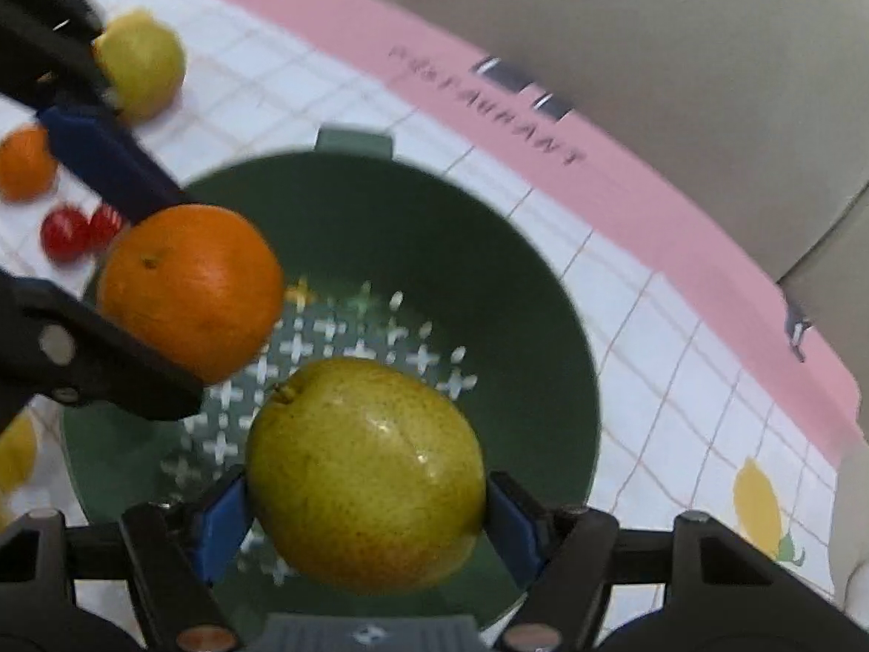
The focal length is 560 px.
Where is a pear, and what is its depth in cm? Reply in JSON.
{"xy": [364, 466], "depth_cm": 11.5}
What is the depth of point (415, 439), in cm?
11.9
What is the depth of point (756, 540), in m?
0.26
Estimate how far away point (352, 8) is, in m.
0.41
